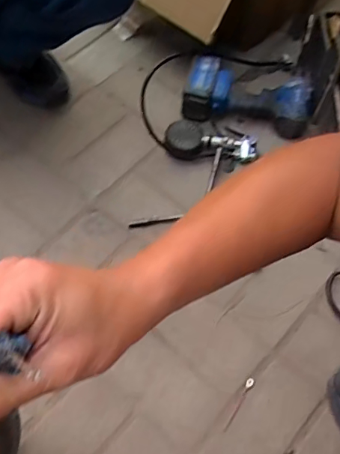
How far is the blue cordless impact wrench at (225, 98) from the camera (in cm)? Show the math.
Opposite edges: (184, 87), (311, 112)
Actual size parallel to the image plane: about 24.4 cm
Apparent size = sqrt((311 - 184)^2 + (112 - 87)^2) = 129 px
Focal length: about 470 px
Depth = focal length * actual size / apparent size = 470 * 24.4 / 129 = 88.9 cm
